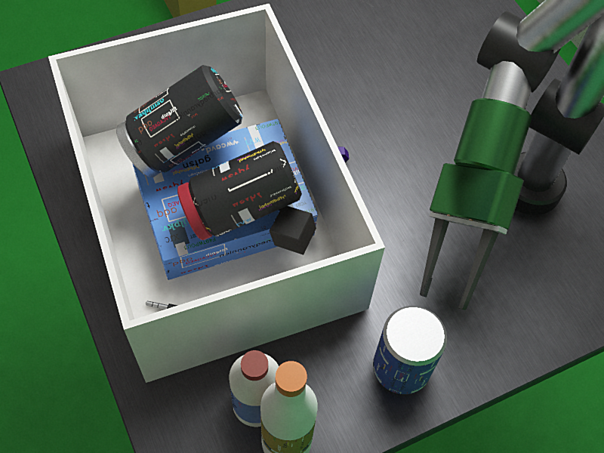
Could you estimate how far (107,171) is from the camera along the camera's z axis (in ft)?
3.699

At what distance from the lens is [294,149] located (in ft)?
3.753

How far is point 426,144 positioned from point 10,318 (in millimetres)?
1307

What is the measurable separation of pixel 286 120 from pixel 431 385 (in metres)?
0.427

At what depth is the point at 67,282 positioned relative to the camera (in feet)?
6.810

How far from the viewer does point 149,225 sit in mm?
1086

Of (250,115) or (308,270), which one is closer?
(308,270)

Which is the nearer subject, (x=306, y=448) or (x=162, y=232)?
(x=306, y=448)

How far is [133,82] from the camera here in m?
1.098

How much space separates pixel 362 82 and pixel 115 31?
152.0 centimetres

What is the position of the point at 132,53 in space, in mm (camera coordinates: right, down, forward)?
(-226, -231, 1050)

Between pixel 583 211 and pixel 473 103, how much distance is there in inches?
12.09

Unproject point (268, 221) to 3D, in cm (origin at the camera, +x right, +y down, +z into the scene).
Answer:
(-4.4, -0.6, 102.3)

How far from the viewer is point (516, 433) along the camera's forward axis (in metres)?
1.916

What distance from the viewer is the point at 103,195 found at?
43.58 inches

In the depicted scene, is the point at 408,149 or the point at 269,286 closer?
the point at 269,286

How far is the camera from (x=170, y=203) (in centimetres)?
102.7
